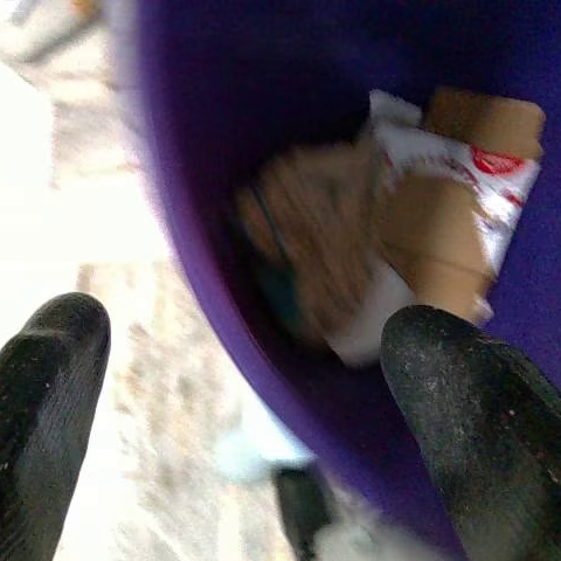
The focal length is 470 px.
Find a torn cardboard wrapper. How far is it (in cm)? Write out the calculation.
Location: (452, 207)
Endpoints: (394, 173), (518, 218)
Apparent span = sqrt((518 - 394)^2 + (218 - 173)^2) = 132 px
Physical span: about 8.3 cm
Distance from the camera = focal length * physical span / apparent span = 470 * 8.3 / 132 = 29.6 cm
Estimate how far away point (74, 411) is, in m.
0.075
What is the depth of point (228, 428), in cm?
62.6
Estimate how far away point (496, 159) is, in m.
0.306
